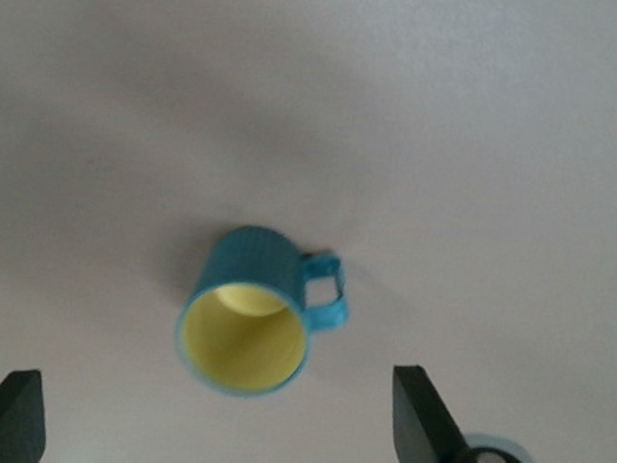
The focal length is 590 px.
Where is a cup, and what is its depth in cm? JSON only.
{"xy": [245, 328], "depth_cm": 44.5}
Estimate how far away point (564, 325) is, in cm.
44.1
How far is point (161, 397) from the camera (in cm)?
49.3
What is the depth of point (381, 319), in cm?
45.4
